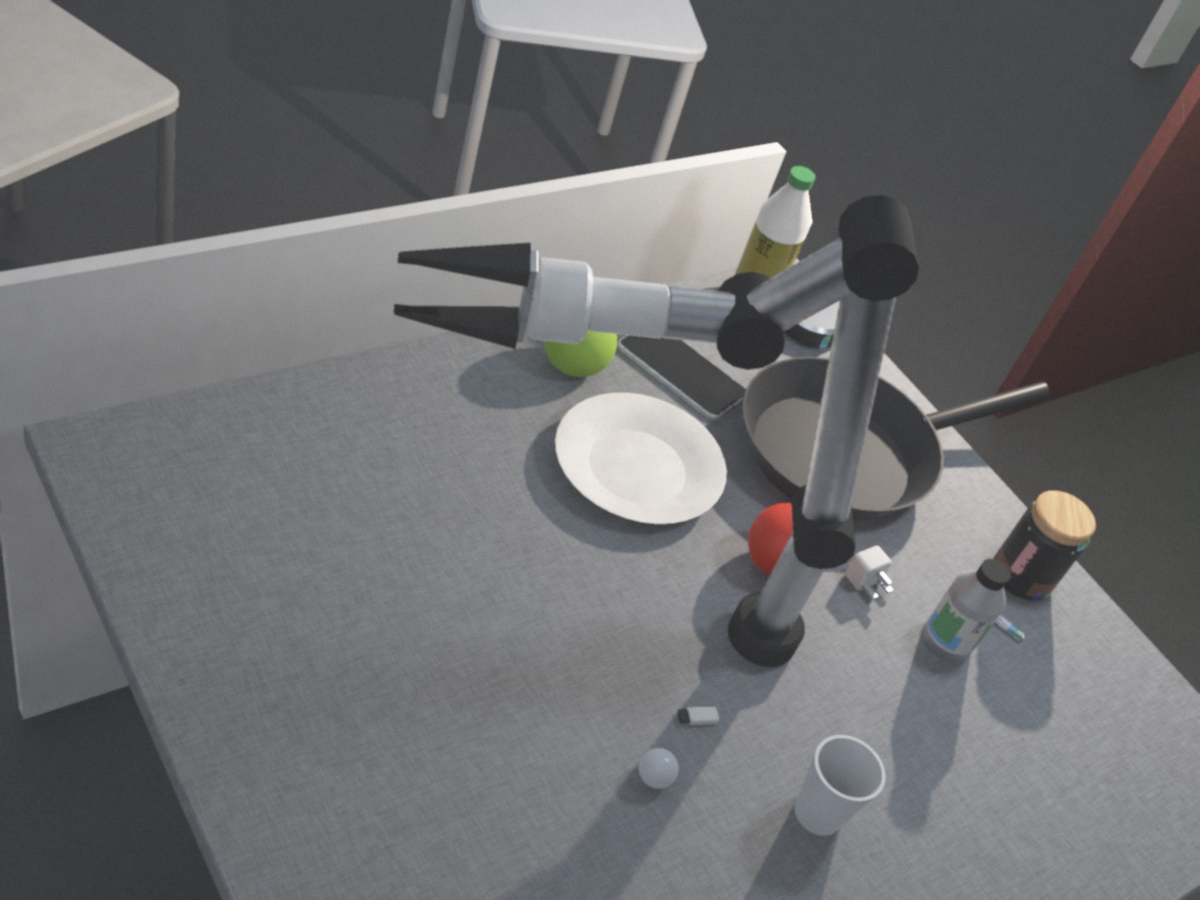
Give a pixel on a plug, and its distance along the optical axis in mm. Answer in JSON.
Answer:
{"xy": [698, 715], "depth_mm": 1303}

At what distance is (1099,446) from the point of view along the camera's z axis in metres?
2.817

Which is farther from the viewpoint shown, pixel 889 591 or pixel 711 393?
pixel 711 393

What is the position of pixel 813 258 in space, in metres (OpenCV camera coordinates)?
(0.164, -0.147, 1.068)

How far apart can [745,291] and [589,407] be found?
44.6 cm

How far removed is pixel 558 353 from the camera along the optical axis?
1554mm

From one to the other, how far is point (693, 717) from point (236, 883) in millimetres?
436

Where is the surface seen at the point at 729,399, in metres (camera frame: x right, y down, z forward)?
(0.151, -0.059, 1.621)

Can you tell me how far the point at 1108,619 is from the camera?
1532mm

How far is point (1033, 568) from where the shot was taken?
4.863 ft

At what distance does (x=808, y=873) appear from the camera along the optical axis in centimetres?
122.6

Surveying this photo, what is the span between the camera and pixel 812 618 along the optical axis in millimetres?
1431

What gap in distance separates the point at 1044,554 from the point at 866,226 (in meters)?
0.587

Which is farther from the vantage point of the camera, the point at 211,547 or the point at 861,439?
the point at 211,547

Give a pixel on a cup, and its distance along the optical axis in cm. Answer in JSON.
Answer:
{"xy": [843, 774], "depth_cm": 126.2}

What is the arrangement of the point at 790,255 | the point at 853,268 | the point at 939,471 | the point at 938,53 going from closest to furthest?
the point at 853,268 < the point at 939,471 < the point at 790,255 < the point at 938,53

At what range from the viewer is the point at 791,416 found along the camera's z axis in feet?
5.357

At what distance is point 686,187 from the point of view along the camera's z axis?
1789 mm

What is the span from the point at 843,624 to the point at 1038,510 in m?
0.241
